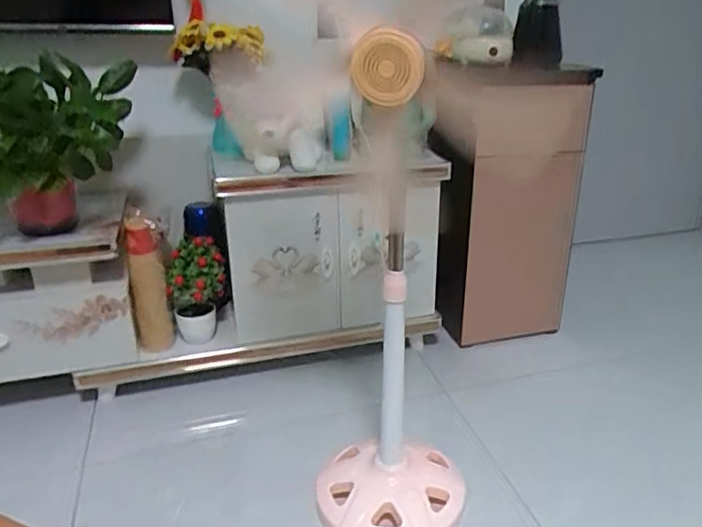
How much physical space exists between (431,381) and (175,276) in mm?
666

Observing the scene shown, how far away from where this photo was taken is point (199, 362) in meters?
1.41

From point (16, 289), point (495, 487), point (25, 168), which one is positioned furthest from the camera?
point (495, 487)

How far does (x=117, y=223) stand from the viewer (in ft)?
4.37

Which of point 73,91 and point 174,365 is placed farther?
point 174,365

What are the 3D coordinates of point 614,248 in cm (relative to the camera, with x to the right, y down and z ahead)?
(108.6, -6.2, 239.0)

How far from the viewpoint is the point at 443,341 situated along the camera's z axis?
62.78 inches

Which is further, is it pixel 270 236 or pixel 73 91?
pixel 270 236

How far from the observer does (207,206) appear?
1471 mm

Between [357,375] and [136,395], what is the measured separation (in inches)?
20.71

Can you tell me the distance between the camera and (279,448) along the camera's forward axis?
1444 millimetres

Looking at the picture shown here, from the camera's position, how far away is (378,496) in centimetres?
106.5

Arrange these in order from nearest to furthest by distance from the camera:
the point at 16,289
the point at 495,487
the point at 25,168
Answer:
the point at 25,168 < the point at 16,289 < the point at 495,487

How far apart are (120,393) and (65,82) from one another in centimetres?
71.2

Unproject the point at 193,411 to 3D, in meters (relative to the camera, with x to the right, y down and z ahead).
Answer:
(-0.376, 0.355, 1.469)

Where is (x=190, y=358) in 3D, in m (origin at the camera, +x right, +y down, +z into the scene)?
(-0.364, 0.216, 1.395)

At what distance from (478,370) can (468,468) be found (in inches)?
9.98

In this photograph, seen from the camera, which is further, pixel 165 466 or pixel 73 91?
pixel 165 466

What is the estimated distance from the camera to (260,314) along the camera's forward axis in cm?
148.3

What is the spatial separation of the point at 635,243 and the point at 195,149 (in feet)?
6.04

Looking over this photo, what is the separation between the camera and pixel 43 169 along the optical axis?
109.1 cm

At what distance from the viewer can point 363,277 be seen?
4.643 feet

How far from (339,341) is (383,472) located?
432mm
